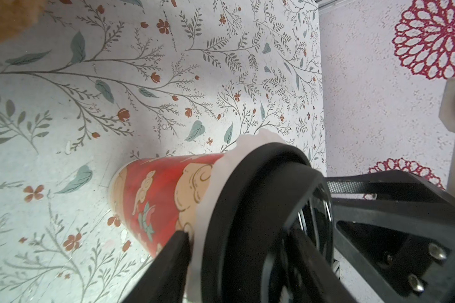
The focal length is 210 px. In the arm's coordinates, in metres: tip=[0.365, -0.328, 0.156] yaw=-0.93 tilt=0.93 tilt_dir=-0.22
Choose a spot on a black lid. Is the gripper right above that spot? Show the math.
Black lid: at (249, 195)
Where the gripper would land: (127, 187)
Gap right in the image ≈ -0.004 m
Gap up in the image ≈ 0.021 m (measured parallel to the ground, though from here the point appears below the landing spot)
Image right, in the arm's axes = (cos(yaw), sin(yaw)) = (cos(-0.93), sin(-0.93)) = (0.598, -0.802)
Image up, in the arm's axes = (-sin(yaw), cos(yaw)) = (0.802, 0.598)
Move = gap right * image right + gap up * image up = -0.004 * (0.598, -0.802) + 0.021 * (0.802, 0.598) = (0.014, 0.016) m
Target = tip + move = (0.365, -0.328) + (0.014, 0.016) = (0.379, -0.312) m
Length of the move = sqrt(0.014^2 + 0.016^2) = 0.021 m
Lined up (within 0.02 m)? 0.021 >= 0.02, so no
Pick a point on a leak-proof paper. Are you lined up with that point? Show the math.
Leak-proof paper: at (227, 165)
Where the gripper would land: (127, 187)
Gap right in the image ≈ -0.006 m (measured parallel to the ground, though from here the point appears right of the landing spot)
Gap up in the image ≈ 0.032 m
Image right, in the arm's axes = (cos(yaw), sin(yaw)) = (cos(-0.93), sin(-0.93)) = (0.598, -0.802)
Image up, in the arm's axes = (-sin(yaw), cos(yaw)) = (0.802, 0.598)
Move = gap right * image right + gap up * image up = -0.006 * (0.598, -0.802) + 0.032 * (0.802, 0.598) = (0.022, 0.024) m
Target = tip + move = (0.365, -0.328) + (0.022, 0.024) = (0.387, -0.304) m
Length of the move = sqrt(0.022^2 + 0.024^2) = 0.033 m
Lined up (within 0.02 m)? 0.033 >= 0.02, so no
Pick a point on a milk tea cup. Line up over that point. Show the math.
Milk tea cup: at (158, 195)
Where the gripper would land: (127, 187)
Gap right in the image ≈ -0.015 m (measured parallel to the ground, though from here the point appears right of the landing spot)
Gap up in the image ≈ 0.012 m (measured parallel to the ground, though from here the point appears below the landing spot)
Image right, in the arm's axes = (cos(yaw), sin(yaw)) = (cos(-0.93), sin(-0.93)) = (0.598, -0.802)
Image up, in the arm's axes = (-sin(yaw), cos(yaw)) = (0.802, 0.598)
Move = gap right * image right + gap up * image up = -0.015 * (0.598, -0.802) + 0.012 * (0.802, 0.598) = (0.001, 0.019) m
Target = tip + move = (0.365, -0.328) + (0.001, 0.019) = (0.366, -0.309) m
Length of the move = sqrt(0.001^2 + 0.019^2) = 0.019 m
Already lined up (within 0.02 m)? 0.019 < 0.02, so yes
